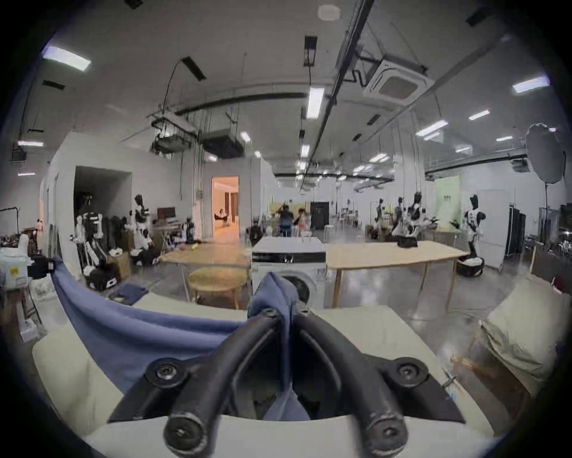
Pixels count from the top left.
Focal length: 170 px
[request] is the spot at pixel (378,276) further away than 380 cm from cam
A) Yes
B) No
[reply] B
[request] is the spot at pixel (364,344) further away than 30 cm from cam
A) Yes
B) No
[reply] A
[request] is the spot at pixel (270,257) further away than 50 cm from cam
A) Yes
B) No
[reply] A
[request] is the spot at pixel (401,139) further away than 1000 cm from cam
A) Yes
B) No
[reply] B
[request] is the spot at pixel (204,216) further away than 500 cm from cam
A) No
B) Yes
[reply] B
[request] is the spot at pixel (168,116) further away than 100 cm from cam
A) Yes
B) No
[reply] A
